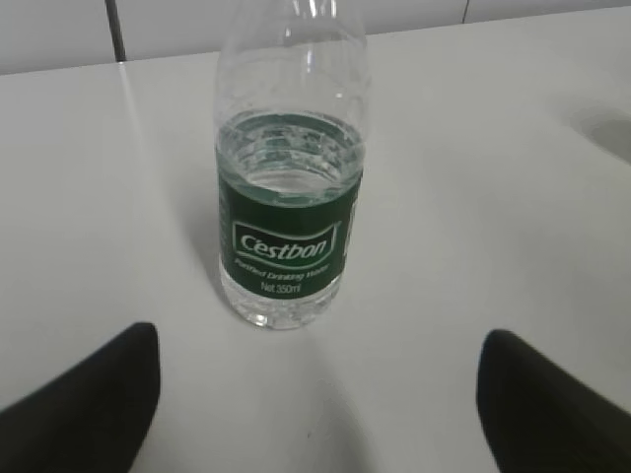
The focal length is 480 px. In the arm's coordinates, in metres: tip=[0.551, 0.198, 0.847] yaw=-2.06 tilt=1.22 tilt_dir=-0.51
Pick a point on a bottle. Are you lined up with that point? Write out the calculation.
Bottle: pixel (289, 197)
Where the gripper would land if lowered vertically: below the image
Error right in the image ≈ -0.012 m
Error up in the image ≈ 0.066 m
Image right, in the arm's axes = (cos(yaw), sin(yaw)) = (cos(-2.06), sin(-2.06)) = (-0.470, -0.883)
Image up, in the arm's axes = (-sin(yaw), cos(yaw)) = (0.883, -0.470)
Move = error right × image right + error up × image up = -0.012 × (-0.470, -0.883) + 0.066 × (0.883, -0.470) = (0.064, -0.020) m
Goal = tip + move = (0.551, 0.198) + (0.064, -0.020) = (0.615, 0.178) m
Distance to move = √(0.064² + (-0.020)²) = 0.067 m
Lined up (within 0.02 m)? 0.067 ≥ 0.02, so no
